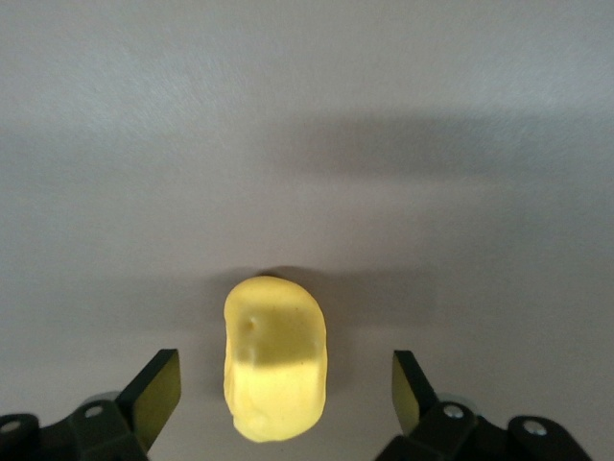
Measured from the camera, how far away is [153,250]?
21.1 cm

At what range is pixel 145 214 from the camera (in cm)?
20.5

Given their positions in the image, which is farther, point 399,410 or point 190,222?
point 190,222

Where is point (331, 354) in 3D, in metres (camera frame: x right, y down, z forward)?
(0.013, 0.074, 0.229)

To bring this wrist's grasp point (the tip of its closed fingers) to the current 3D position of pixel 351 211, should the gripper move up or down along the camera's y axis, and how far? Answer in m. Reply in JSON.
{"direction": "up", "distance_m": 0.075}

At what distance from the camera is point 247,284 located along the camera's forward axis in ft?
0.65

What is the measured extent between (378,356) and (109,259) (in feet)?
0.56

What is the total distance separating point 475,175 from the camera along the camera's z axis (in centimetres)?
19.5

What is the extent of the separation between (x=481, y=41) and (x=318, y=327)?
16.4 centimetres

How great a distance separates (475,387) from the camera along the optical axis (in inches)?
9.21

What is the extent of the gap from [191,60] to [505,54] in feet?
0.50

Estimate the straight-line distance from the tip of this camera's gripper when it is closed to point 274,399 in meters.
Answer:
0.03

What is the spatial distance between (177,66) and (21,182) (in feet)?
0.36

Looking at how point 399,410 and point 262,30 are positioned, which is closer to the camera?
point 399,410

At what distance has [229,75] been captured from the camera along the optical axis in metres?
0.18

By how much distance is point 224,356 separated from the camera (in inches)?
9.08

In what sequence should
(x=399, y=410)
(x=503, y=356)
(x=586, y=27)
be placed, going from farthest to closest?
(x=503, y=356)
(x=586, y=27)
(x=399, y=410)

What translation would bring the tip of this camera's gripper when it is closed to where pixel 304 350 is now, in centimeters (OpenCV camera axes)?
(0.8, -0.2, 2.9)

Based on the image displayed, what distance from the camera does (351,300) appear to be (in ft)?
0.71

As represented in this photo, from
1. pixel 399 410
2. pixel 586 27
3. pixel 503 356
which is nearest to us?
pixel 399 410

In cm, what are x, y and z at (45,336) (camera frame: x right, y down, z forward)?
(-16.4, 6.3, 22.9)

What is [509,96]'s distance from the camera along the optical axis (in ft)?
0.60

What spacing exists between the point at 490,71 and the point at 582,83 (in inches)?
1.82

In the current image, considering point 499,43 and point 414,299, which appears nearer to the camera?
point 499,43

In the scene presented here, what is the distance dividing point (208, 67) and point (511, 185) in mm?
168

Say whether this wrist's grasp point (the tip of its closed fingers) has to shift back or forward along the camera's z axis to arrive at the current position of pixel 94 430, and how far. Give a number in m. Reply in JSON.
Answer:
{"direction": "back", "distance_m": 0.066}

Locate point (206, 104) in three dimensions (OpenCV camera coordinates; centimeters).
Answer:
(-5.2, -6.6, 18.8)
